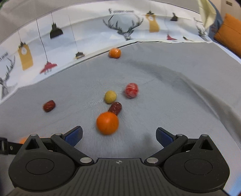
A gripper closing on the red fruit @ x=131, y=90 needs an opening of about 2.8 centimetres.
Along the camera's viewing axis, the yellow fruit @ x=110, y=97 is 22.6 centimetres out.
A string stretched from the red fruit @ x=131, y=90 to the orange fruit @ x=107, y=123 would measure 8.9 centimetres.
